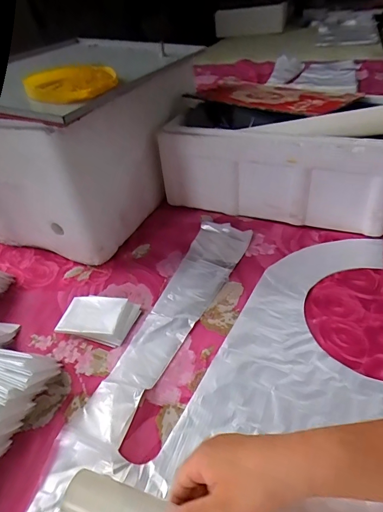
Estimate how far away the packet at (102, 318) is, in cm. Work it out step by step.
Opposite edges: (66, 309), (132, 326)
Physical span ~ 9.5 cm
Span in the image = sqrt((132 - 66)**2 + (326 - 309)**2) = 68 px
Focal length ~ 360 px
Depth = focal length * physical span / span in the image = 360 * 9.5 / 68 = 50.3 cm
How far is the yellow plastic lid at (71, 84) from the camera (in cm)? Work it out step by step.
Opposite edges: (24, 91), (117, 75)
Physical span ~ 13.7 cm
Span in the image = sqrt((117 - 24)**2 + (91 - 75)**2) = 94 px
Depth = focal length * physical span / span in the image = 360 * 13.7 / 94 = 52.5 cm
